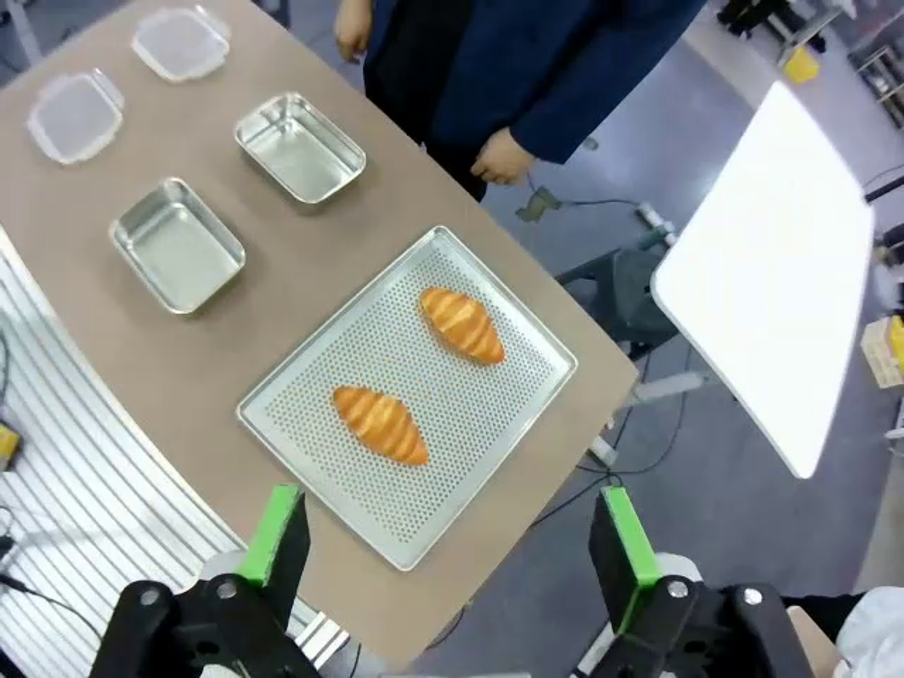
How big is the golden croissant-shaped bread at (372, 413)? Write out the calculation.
Physical size ≈ 13.7 cm
Opposite edges: (346, 387), (422, 463)
Apparent size = √((422 − 346)² + (463 − 387)²) = 107 px
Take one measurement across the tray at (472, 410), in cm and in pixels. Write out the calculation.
Physical size ≈ 30.7 cm
Opposite edges: (334, 315), (492, 472)
Apparent size = √((492 − 334)² + (472 − 315)²) = 223 px
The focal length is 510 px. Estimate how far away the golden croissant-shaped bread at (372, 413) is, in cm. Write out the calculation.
Distance from the camera = focal length × physical size / apparent size = 510 × 13.7 / 107 = 65.3 cm
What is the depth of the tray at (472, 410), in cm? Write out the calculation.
Distance from the camera = focal length × physical size / apparent size = 510 × 30.7 / 223 = 70.2 cm
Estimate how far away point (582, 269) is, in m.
1.570
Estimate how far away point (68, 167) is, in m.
0.605
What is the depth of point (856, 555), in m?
2.161
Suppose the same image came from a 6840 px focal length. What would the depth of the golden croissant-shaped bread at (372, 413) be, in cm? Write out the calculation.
Distance from the camera = focal length × physical size / apparent size = 6840 × 13.7 / 107 = 875.8 cm
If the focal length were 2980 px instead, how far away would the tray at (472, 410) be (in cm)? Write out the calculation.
Distance from the camera = focal length × physical size / apparent size = 2980 × 30.7 / 223 = 410.3 cm
